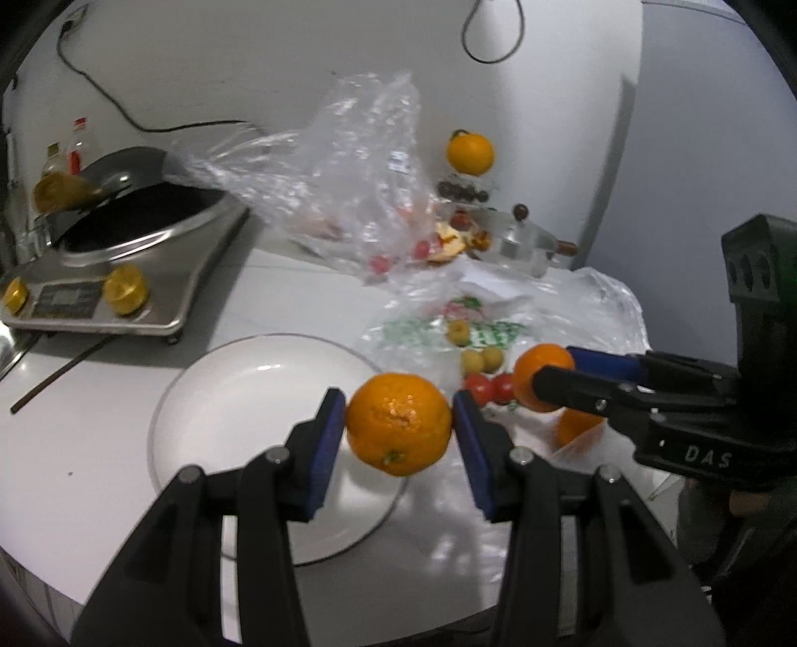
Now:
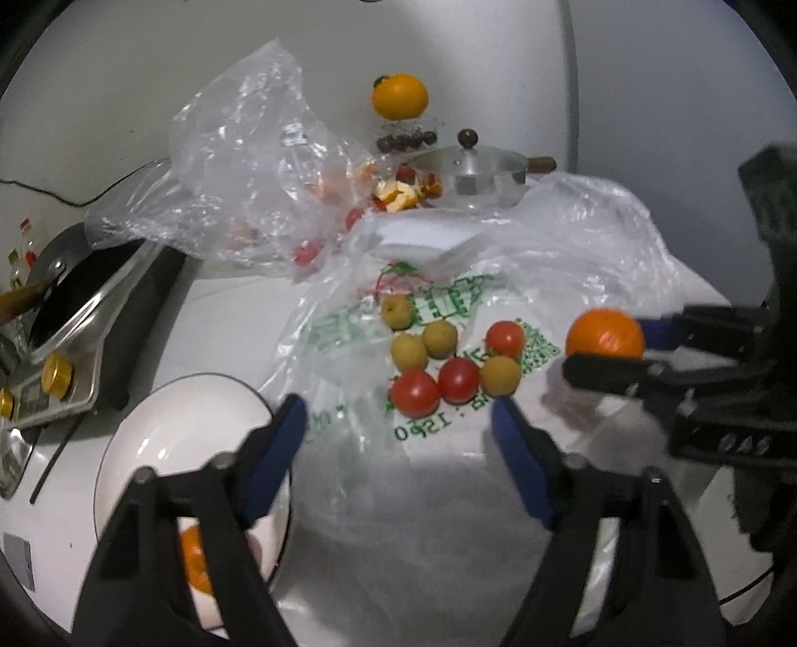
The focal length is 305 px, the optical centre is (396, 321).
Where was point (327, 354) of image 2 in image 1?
[403, 349]
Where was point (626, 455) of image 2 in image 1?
[600, 459]
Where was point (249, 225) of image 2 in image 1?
[337, 221]
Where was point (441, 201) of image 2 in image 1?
[485, 255]
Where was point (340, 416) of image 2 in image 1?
hidden
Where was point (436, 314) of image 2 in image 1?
[483, 342]
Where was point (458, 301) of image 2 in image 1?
[498, 337]
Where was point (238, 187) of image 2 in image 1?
[345, 188]
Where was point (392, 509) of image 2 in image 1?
[459, 465]
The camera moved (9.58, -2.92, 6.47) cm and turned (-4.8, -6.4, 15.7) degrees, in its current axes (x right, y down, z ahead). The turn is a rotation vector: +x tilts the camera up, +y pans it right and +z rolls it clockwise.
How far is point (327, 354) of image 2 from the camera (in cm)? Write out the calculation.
Match in image 1: (403, 349)
Lens distortion: small
With the camera's turn undone = (403, 349) rotated by (4.8, 6.4, -15.7) degrees = (441, 316)
Parallax in x = 441 - 327 = 114 px
Pixels from centre = 441 - 396 = 45 px
Depth = (focal length * move right - pixels from centre * move ahead) / parallax = (305 * 9.58 - 45 * 6.47) / 114 = (2921.9 - 291.15) / 114 = 2630.75 / 114 = 23.1 cm
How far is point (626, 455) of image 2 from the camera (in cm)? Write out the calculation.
Match in image 1: (600, 459)
Lens distortion: too large to triangulate
Estimated depth ~ 13.1 cm
